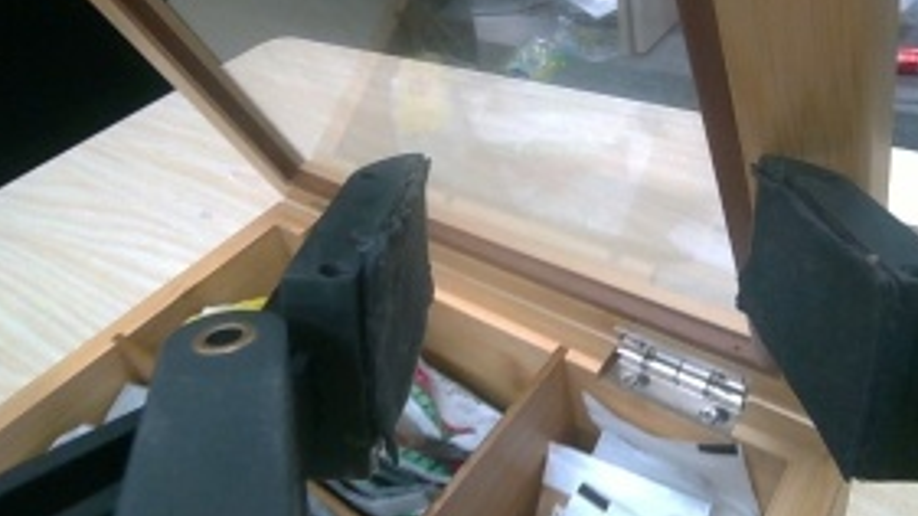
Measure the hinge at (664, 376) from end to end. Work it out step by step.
Actual size ≈ 3.6 cm
Endpoints: (615, 355), (739, 408)
Size in the image = sqrt((739 - 615)^2 + (408 - 355)^2) = 135 px
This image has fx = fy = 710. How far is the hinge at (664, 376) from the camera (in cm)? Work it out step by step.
Distance from the camera = focal length * actual size / size in the image = 710 * 3.6 / 135 = 18.9 cm
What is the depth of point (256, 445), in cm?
5.3
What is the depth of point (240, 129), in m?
0.264
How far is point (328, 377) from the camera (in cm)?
7.2
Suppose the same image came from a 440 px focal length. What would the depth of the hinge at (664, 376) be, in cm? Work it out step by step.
Distance from the camera = focal length * actual size / size in the image = 440 * 3.6 / 135 = 11.7 cm
